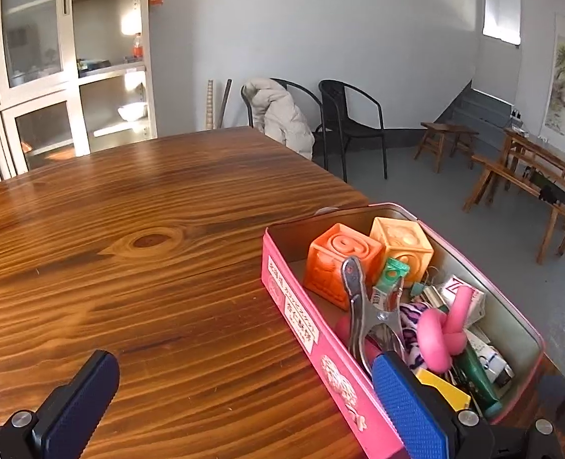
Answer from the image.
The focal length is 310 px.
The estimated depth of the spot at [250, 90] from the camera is 1.8 metres.
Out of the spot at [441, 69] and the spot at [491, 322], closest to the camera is the spot at [491, 322].
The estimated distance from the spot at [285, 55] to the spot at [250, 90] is 0.5 metres.
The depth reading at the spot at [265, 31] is 1.9 metres.
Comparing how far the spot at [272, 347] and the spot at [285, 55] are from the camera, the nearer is the spot at [272, 347].
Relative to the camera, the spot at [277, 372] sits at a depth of 0.2 metres.
